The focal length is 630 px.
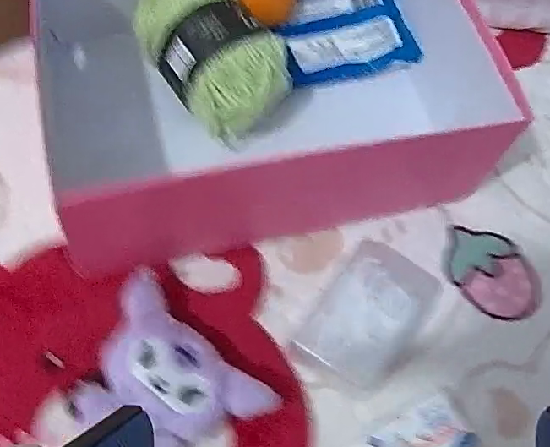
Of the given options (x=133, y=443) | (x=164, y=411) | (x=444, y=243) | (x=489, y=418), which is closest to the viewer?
(x=133, y=443)

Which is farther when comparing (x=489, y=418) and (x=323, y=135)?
(x=323, y=135)

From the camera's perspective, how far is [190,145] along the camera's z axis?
40.0 centimetres

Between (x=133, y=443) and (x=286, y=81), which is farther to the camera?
(x=286, y=81)

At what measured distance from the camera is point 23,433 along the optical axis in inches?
12.17

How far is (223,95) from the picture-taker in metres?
0.366

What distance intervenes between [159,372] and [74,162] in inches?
5.92

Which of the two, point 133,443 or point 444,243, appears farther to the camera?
point 444,243

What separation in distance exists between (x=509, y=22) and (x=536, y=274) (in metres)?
0.224

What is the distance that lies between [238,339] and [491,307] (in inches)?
6.33

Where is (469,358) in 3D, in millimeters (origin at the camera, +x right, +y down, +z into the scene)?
(117, 81, 365)

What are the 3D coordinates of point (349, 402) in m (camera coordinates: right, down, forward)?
(0.041, 0.101, 0.346)

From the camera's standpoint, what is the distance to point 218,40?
36.4 cm

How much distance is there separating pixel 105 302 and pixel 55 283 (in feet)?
0.107

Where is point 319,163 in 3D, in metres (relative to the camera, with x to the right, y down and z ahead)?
(0.021, -0.029, 0.302)

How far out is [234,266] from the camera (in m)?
0.375

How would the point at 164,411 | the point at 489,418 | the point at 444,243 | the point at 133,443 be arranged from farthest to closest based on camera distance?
1. the point at 444,243
2. the point at 489,418
3. the point at 164,411
4. the point at 133,443

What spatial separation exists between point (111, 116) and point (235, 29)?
0.330 ft

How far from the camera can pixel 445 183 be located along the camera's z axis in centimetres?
38.1

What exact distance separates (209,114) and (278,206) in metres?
0.078

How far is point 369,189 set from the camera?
351 mm

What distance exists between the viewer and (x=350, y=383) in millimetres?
336

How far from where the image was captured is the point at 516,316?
1.252 feet
